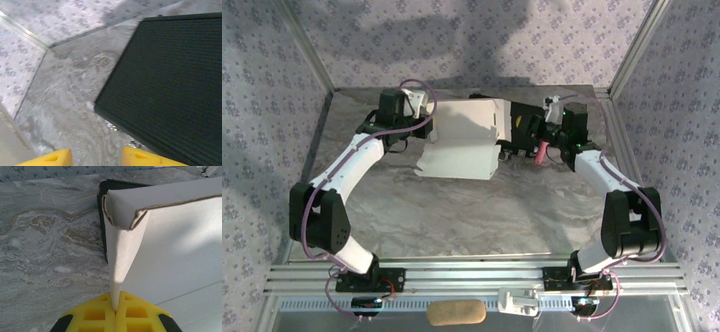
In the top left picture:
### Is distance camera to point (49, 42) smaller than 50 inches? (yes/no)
Yes

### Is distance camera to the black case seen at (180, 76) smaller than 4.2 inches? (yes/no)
No

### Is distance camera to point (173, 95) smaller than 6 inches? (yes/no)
No

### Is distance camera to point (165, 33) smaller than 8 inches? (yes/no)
No

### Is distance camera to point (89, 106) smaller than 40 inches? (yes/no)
Yes

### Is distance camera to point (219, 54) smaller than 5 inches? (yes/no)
No

